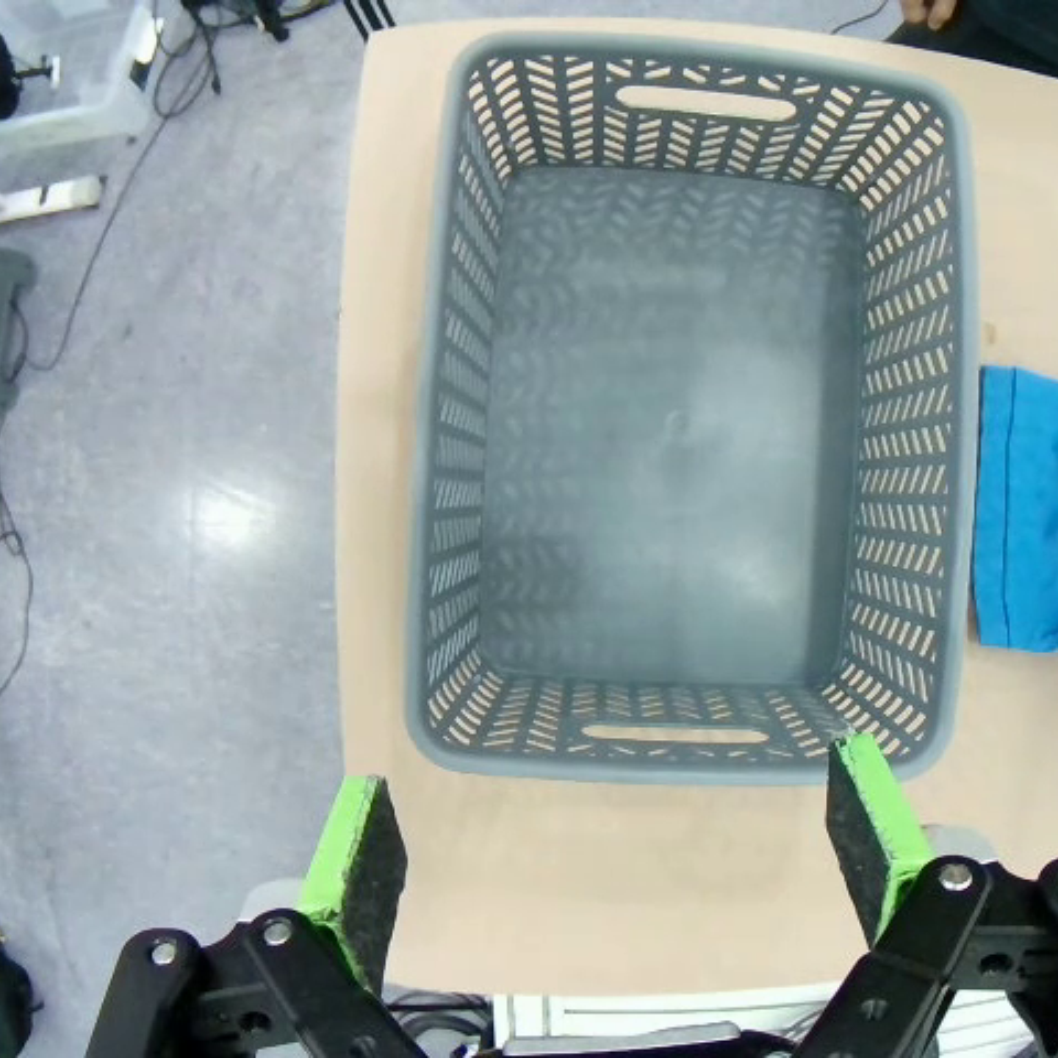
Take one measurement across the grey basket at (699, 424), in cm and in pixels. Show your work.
True span ≈ 21.9 cm
Edge pixels: (422, 398), (973, 425)
Span in pixels = √((973 − 422)² + (425 − 398)²) = 552 px
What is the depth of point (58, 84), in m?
1.208
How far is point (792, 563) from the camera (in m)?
0.427
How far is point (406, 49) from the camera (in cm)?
40.7
